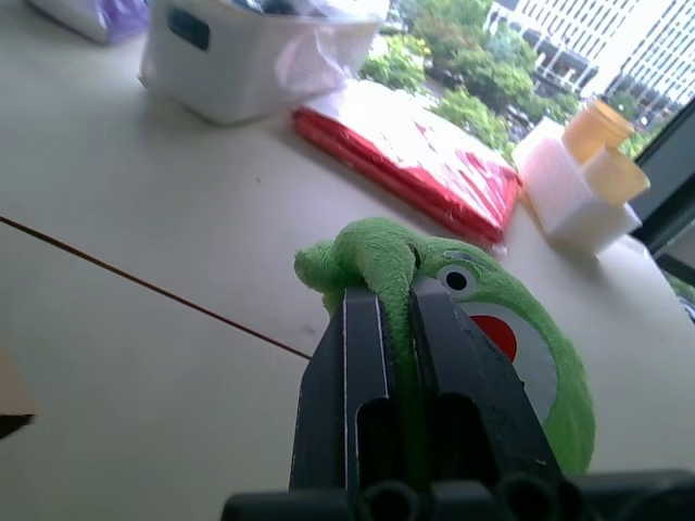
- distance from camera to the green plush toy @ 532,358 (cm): 11
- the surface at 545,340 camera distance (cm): 11
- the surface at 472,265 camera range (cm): 11
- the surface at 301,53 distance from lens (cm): 41
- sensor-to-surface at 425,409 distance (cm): 7
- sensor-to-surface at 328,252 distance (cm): 11
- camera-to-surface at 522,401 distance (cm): 6
